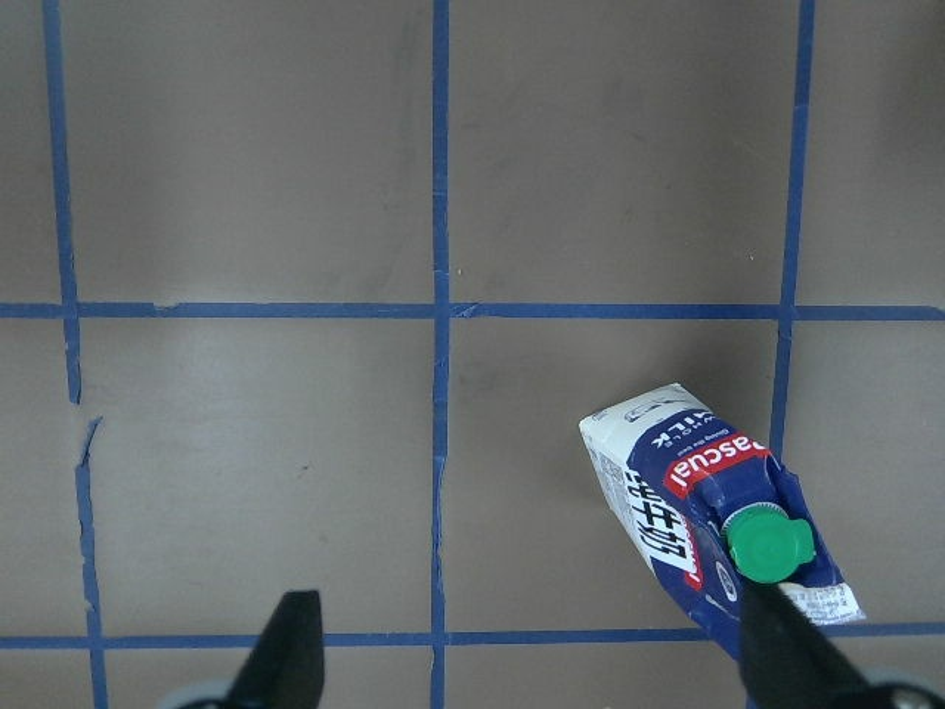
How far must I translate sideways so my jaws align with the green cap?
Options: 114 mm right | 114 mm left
114 mm right
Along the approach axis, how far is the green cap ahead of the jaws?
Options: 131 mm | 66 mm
131 mm
